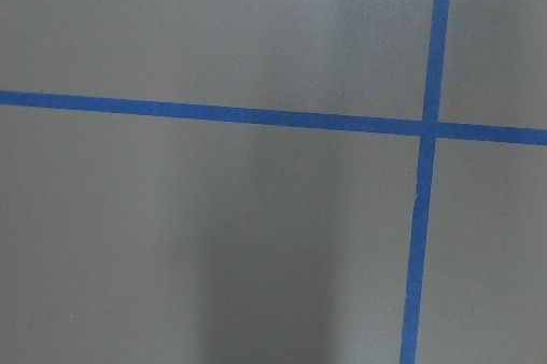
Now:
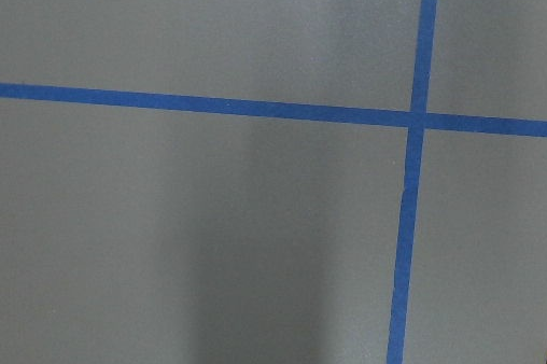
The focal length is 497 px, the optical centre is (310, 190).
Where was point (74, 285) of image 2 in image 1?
[272, 306]
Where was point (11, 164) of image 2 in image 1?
[226, 205]
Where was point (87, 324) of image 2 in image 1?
[281, 339]
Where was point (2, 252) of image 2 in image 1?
[215, 276]
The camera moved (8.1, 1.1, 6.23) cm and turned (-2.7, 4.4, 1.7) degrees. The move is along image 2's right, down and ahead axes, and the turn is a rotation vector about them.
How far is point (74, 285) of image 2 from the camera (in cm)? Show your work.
In image 1: (272, 306)
Lens distortion: small
Corrected for the turn = (272, 306) rotated by (2.7, -4.4, -1.7) degrees = (237, 284)
Disparity in x = 237 - 74 = 163 px
Pixels from centre = 237 - 310 = -73 px
Depth = (focal length * move right - pixels from centre * move ahead) / disparity = (497 * 8.1 - (-73) * 6.23) / 163 = (4025.7 - (-454.79)) / 163 = 4480.49 / 163 = 27.5 cm
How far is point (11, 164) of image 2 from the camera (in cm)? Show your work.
In image 1: (226, 205)
Lens distortion: small
Corrected for the turn = (226, 205) rotated by (2.7, -4.4, -1.7) degrees = (186, 185)
Disparity in x = 186 - 11 = 175 px
Pixels from centre = 186 - 310 = -124 px
Depth = (focal length * move right - pixels from centre * move ahead) / disparity = (497 * 8.1 - (-124) * 6.23) / 175 = (4025.7 - (-772.52)) / 175 = 4798.22 / 175 = 27.4 cm
